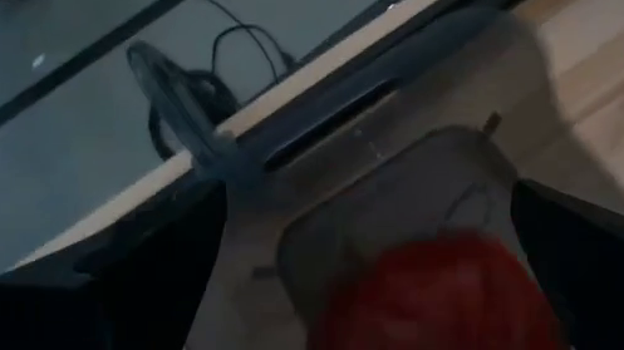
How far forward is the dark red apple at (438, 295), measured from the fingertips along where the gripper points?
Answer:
~12 mm
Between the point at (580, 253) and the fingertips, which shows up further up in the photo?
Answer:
the fingertips
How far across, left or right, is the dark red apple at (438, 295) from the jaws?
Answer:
23 mm to the right
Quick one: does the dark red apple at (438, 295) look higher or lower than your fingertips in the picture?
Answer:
lower
